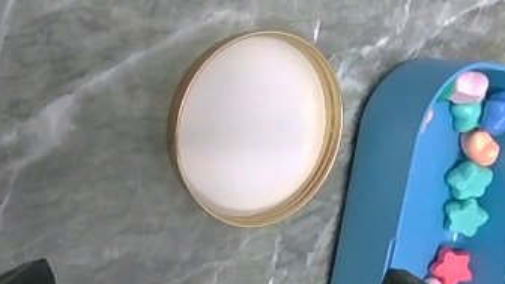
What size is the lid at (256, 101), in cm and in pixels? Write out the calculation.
True size ≈ 8.6 cm
Edges: (256, 32), (256, 226)
Size in pixels = 226 - 32 = 194 px
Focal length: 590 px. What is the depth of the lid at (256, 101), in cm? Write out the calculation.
Depth = focal length × true size / size in pixels = 590 × 8.6 / 194 = 26.2 cm
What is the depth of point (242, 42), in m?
0.245
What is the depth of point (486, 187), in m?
0.331
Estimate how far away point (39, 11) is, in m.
0.203
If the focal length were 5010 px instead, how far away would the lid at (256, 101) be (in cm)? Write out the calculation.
Depth = focal length × true size / size in pixels = 5010 × 8.6 / 194 = 222.1 cm
